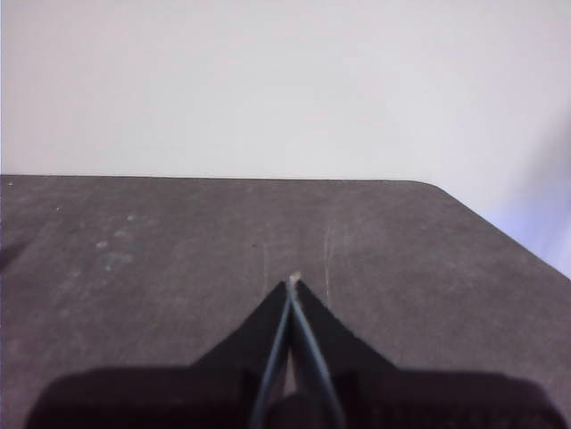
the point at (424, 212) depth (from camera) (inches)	26.1
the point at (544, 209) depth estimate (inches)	33.8
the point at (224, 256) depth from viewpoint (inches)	19.0
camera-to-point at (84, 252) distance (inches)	18.7
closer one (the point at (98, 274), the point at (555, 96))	point at (98, 274)
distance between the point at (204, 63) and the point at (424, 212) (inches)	17.2
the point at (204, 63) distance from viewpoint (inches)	26.4
